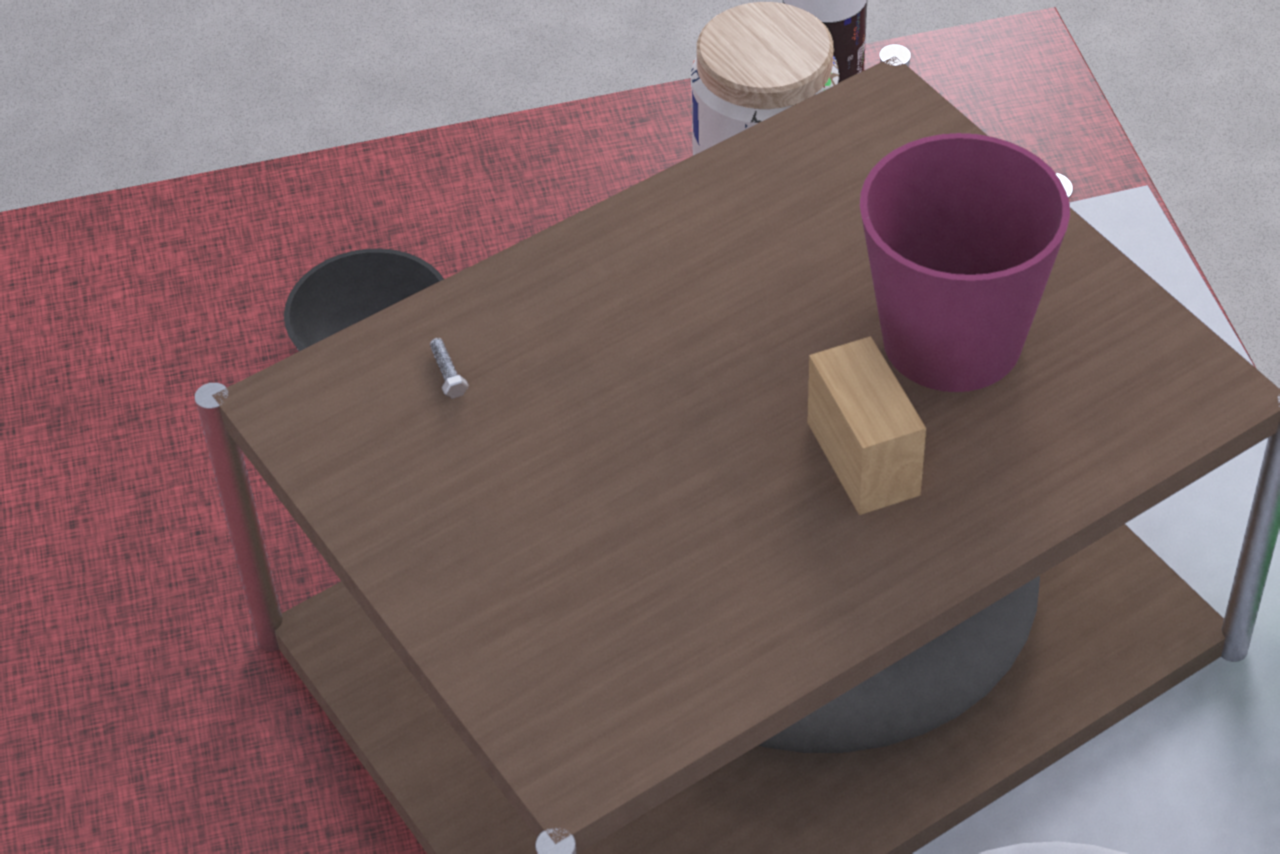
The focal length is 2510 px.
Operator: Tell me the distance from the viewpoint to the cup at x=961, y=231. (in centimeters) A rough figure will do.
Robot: 108 cm
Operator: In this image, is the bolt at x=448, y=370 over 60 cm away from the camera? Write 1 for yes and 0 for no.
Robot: 1
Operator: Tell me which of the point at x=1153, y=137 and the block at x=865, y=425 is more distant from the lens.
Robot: the point at x=1153, y=137
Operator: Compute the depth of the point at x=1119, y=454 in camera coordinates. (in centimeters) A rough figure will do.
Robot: 104 cm
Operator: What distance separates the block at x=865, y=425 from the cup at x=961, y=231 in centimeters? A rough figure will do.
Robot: 13 cm
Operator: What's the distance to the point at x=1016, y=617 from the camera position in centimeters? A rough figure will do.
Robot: 118 cm
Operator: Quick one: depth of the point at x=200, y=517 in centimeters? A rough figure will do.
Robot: 127 cm
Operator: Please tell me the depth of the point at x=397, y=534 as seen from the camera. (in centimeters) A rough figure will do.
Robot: 103 cm
